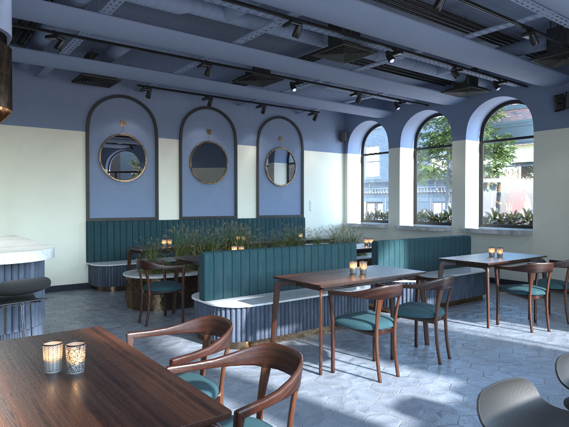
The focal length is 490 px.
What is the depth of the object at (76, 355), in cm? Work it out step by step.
Edge pixels: (75, 341), (75, 374)
Real size ≈ 13.6 cm
Size in the image = 374 − 341 = 33 px
Distance = focal length × real size / size in the image = 490 × 13.6 / 33 = 201.9 cm
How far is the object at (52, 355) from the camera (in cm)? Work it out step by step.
Edge pixels: (52, 340), (52, 373)
Real size ≈ 13.5 cm
Size in the image = 373 − 340 = 33 px
Distance = focal length × real size / size in the image = 490 × 13.5 / 33 = 200.5 cm
